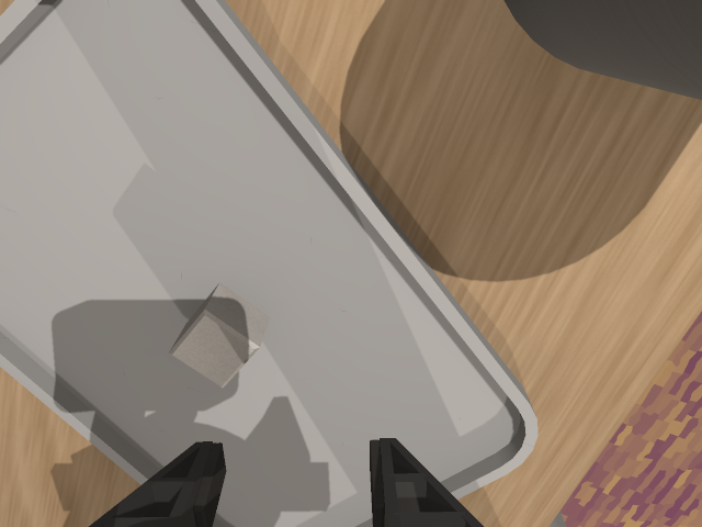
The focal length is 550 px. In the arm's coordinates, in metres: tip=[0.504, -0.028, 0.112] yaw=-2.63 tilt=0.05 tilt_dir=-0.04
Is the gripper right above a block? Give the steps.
Block: pixel (221, 336)
Where the gripper would land: (330, 255)
Error right in the image ≈ -0.033 m
Error up in the image ≈ -0.018 m
Image right, in the arm's axes = (cos(yaw), sin(yaw)) = (cos(-2.63), sin(-2.63)) = (-0.872, -0.490)
Image up, in the arm's axes = (-sin(yaw), cos(yaw)) = (0.490, -0.872)
Move = error right · image right + error up · image up = -0.033 · (-0.872, -0.490) + (-0.018) · (0.490, -0.872) = (0.020, 0.032) m
Goal = tip + move = (0.504, -0.028) + (0.020, 0.032) = (0.524, 0.004) m
Distance to move = √(0.020² + 0.032²) = 0.038 m
Lined up (within 0.02 m)? 0.038 ≥ 0.02, so no
